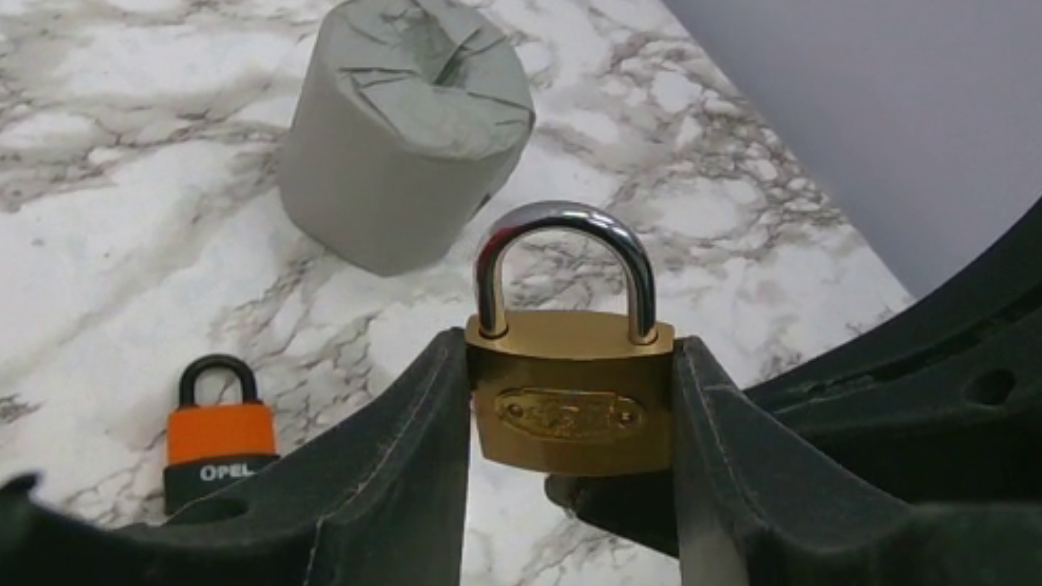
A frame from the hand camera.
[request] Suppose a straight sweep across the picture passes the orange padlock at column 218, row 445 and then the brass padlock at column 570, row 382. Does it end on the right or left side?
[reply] Right.
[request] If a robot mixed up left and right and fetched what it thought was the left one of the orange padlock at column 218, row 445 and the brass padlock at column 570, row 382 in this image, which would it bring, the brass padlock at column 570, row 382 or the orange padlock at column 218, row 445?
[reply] The brass padlock.
